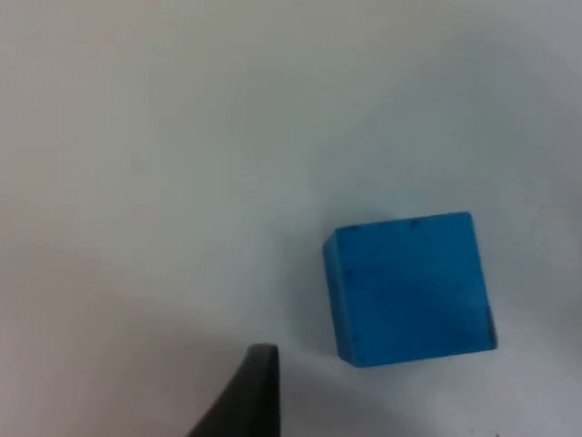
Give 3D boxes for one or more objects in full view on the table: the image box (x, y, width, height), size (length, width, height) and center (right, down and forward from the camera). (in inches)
1. blue cube: [324, 212, 173, 155], [1.9, 1.8, 2.1], [1.5, 1.1, 8.2] in

